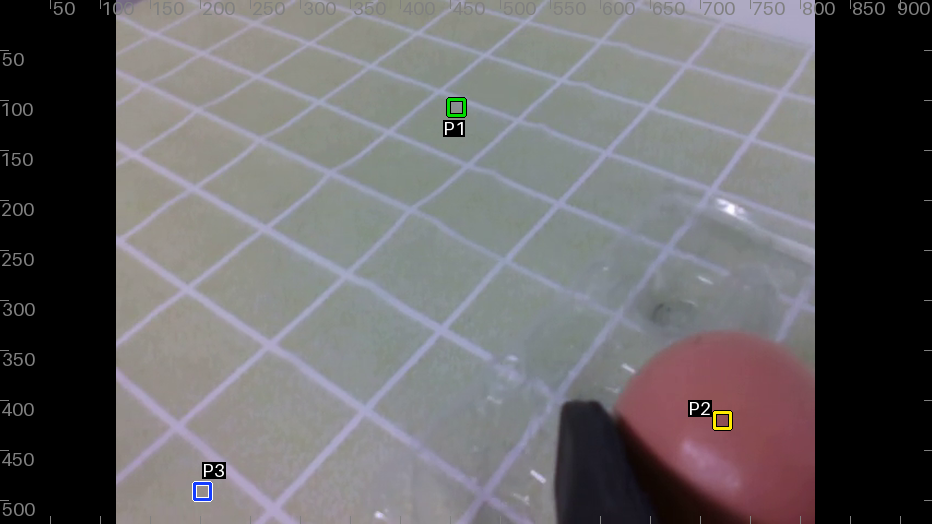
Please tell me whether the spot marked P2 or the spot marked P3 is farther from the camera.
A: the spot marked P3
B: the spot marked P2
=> A: the spot marked P3
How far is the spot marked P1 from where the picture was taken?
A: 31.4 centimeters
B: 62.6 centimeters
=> A: 31.4 centimeters
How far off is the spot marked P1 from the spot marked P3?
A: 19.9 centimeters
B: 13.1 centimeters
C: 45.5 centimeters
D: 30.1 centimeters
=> A: 19.9 centimeters
